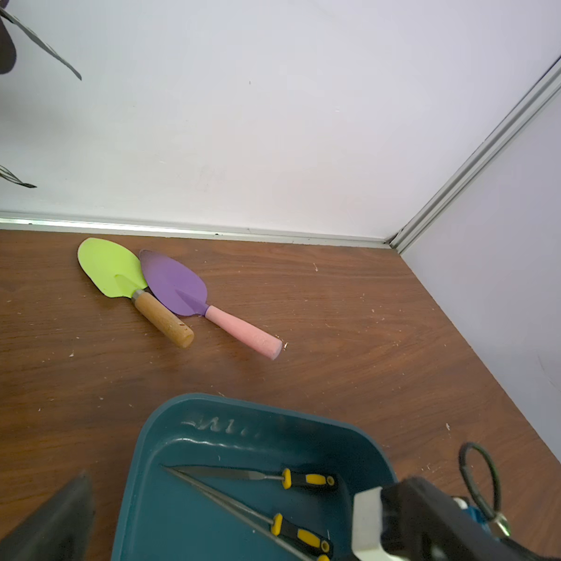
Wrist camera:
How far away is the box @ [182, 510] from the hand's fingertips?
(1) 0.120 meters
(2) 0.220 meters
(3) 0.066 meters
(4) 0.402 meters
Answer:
2
